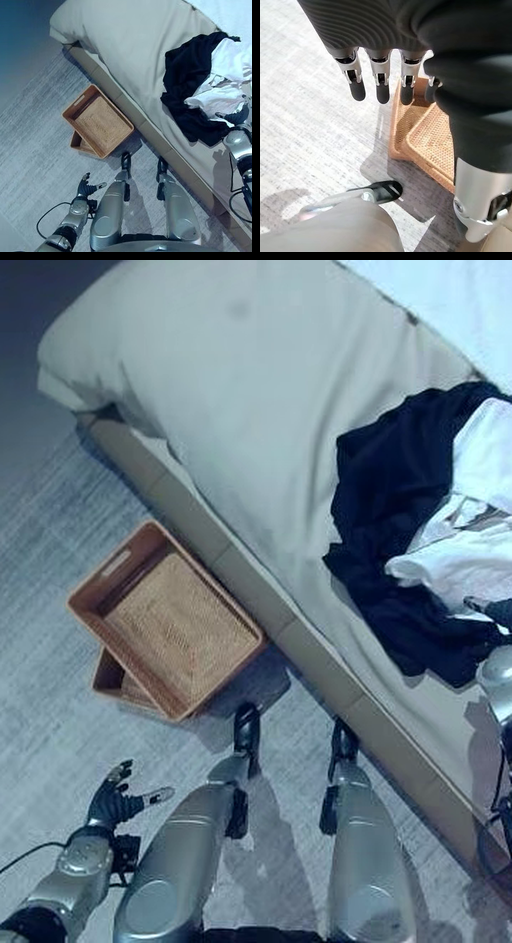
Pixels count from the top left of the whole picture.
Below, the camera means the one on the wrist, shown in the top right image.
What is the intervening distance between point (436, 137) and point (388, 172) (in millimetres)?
212

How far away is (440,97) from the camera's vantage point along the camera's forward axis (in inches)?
2.45

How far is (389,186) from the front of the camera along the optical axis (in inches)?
20.87

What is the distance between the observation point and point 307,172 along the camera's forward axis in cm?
55.3

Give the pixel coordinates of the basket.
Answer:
(430,136)

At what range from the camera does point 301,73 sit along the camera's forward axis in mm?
674

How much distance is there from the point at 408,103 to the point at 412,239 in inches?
20.11

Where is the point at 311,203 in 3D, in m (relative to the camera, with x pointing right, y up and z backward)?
(-0.241, -0.250, -0.523)

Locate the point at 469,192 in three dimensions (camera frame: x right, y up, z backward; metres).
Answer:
(0.035, -0.028, -0.066)

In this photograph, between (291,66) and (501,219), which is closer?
(501,219)

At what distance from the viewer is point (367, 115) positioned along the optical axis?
0.632 metres

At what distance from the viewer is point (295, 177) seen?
21.50 inches

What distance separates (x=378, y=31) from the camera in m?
0.075

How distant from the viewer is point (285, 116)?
2.012 ft

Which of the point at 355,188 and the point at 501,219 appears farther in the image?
the point at 355,188

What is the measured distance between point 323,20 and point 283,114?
0.641 meters

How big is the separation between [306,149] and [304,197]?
15.9 cm

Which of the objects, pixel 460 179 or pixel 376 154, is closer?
pixel 460 179
